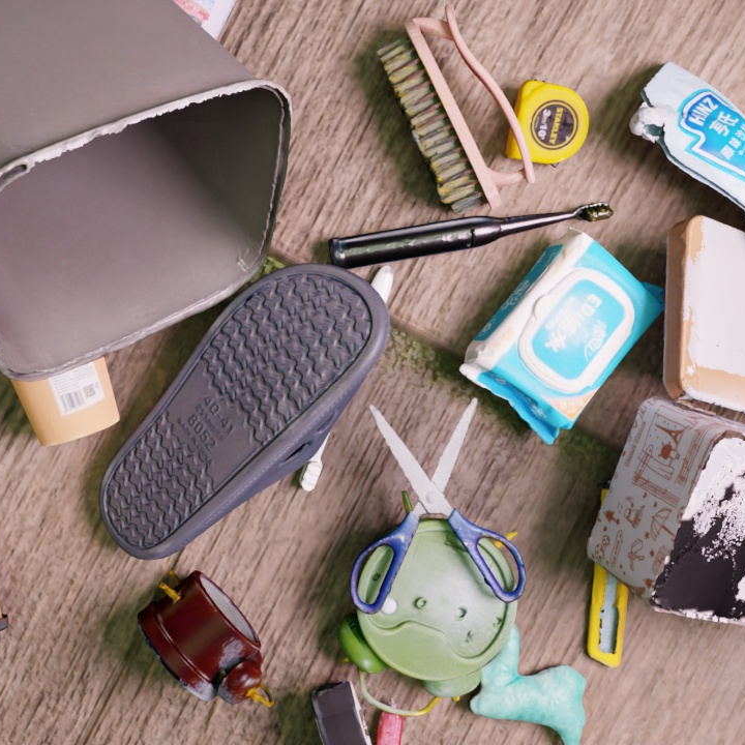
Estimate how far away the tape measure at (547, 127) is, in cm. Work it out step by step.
Edges: (557, 84), (541, 164)
Real span parallel to the image plane ≈ 6.0 cm
Span in pixels = √((557 − 541)² + (164 − 84)²) = 82 px
Focal length ≈ 950 px
Distance = focal length × real span / span in pixels = 950 × 6.0 / 82 = 69.5 cm
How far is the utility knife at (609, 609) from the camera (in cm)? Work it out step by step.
Edges: (610, 573), (600, 663)
Real span parallel to the image plane ≈ 6.9 cm
Span in pixels = √((610 − 600)² + (663 − 573)²) = 91 px
Distance = focal length × real span / span in pixels = 950 × 6.9 / 91 = 72.0 cm
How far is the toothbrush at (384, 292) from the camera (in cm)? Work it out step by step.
Edges: (388, 266), (305, 491)
Real span parallel to the image plane ≈ 18.1 cm
Span in pixels = √((388 − 305)² + (491 − 266)²) = 240 px
Distance = focal length × real span / span in pixels = 950 × 18.1 / 240 = 71.6 cm
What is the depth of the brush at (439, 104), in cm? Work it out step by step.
Edges: (417, 18), (499, 206)
Real span parallel to the image plane ≈ 14.7 cm
Span in pixels = √((499 − 417)² + (206 − 18)²) = 205 px
Distance = focal length × real span / span in pixels = 950 × 14.7 / 205 = 68.1 cm
